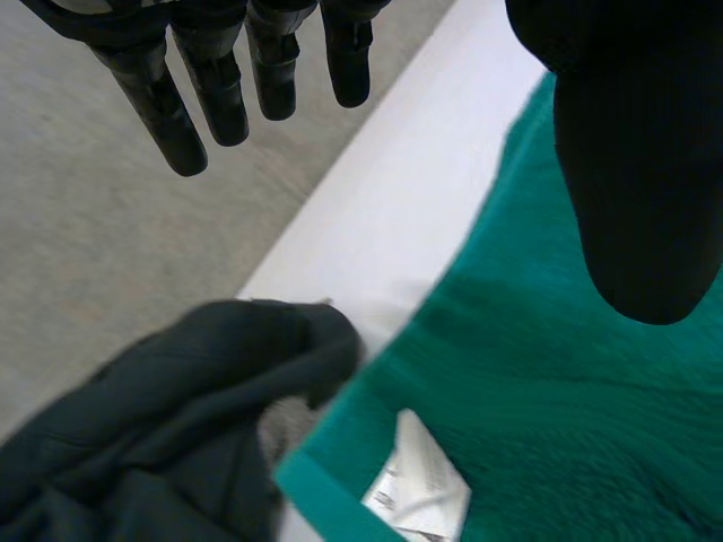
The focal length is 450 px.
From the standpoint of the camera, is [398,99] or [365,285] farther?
[398,99]

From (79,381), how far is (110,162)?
0.29 meters

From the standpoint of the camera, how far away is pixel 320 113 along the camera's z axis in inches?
27.08

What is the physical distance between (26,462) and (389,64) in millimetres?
709

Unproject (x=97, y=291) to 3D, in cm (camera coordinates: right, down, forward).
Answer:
(-34.3, 2.2, 57.0)

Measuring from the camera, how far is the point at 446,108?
47.5 cm

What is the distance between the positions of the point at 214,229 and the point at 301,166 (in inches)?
6.44

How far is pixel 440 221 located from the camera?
34.2cm

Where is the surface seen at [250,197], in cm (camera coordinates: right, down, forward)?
(-16.5, -11.4, 65.0)

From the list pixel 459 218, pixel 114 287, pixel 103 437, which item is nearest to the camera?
pixel 103 437

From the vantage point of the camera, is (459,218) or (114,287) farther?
(114,287)

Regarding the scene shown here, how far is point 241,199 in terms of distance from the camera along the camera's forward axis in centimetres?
64.4

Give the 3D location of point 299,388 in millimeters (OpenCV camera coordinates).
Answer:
(-39, 71, 277)

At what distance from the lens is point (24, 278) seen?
0.53m

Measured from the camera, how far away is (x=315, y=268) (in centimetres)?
47.5

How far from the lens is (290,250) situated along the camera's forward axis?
587mm

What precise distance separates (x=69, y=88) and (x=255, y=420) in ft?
1.65

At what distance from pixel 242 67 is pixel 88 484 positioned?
1.847 feet

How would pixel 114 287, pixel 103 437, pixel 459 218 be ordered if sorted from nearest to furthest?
pixel 103 437 < pixel 459 218 < pixel 114 287

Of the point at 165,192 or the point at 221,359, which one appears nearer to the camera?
the point at 221,359

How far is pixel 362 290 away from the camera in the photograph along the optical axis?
1.200 ft

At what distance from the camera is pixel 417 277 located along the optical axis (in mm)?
321

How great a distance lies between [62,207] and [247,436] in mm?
449
